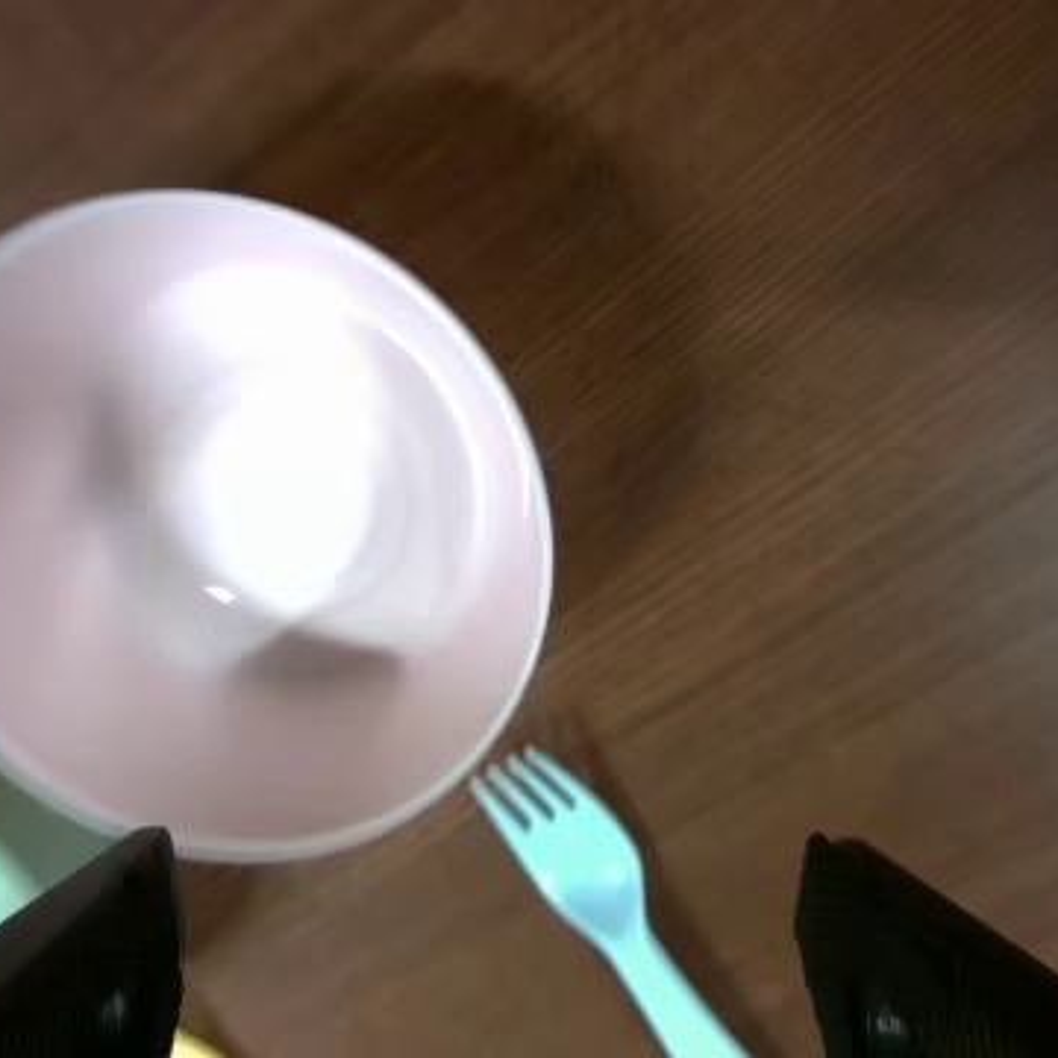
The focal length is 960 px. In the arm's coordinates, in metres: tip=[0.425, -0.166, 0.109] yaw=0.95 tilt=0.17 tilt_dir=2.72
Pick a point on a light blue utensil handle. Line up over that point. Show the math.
Light blue utensil handle: pixel (677, 1012)
Going straight down, the gripper lands at: (535, 540)
Gap right in the image ≈ 0.037 m
Gap up in the image ≈ -0.121 m
Image right, in the arm's axes = (cos(yaw), sin(yaw)) = (cos(0.95), sin(0.95)) = (0.582, 0.813)
Image up, in the arm's axes = (-sin(yaw), cos(yaw)) = (-0.813, 0.582)
Move = gap right × image right + gap up × image up = 0.037 × (0.582, 0.813) + (-0.121) × (-0.813, 0.582) = (0.120, -0.040) m
Target = tip + move = (0.425, -0.166) + (0.120, -0.040) = (0.545, -0.206) m
Distance to move = √(0.120² + (-0.040)²) = 0.126 m
Lined up already (within 0.02 m)? 0.126 ≥ 0.02, so no
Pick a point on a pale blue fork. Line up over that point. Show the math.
Pale blue fork: pixel (565, 836)
Going straight down, the gripper lands at: (535, 540)
Gap right in the image ≈ 0.009 m
Gap up in the image ≈ -0.074 m
Image right, in the arm's axes = (cos(yaw), sin(yaw)) = (cos(0.95), sin(0.95)) = (0.582, 0.813)
Image up, in the arm's axes = (-sin(yaw), cos(yaw)) = (-0.813, 0.582)
Move = gap right × image right + gap up × image up = 0.009 × (0.582, 0.813) + (-0.074) × (-0.813, 0.582) = (0.065, -0.036) m
Target = tip + move = (0.425, -0.166) + (0.065, -0.036) = (0.490, -0.202) m
Distance to move = √(0.065² + (-0.036)²) = 0.074 m
Lined up already (within 0.02 m)? 0.074 ≥ 0.02, so no
